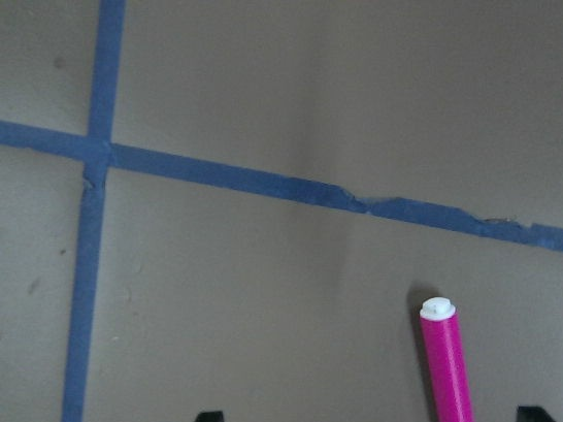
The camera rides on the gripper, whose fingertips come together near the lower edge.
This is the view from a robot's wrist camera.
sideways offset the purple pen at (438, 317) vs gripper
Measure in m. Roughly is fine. Estimate: 0.03 m to the right.
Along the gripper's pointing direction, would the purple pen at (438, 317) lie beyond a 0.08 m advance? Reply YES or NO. NO
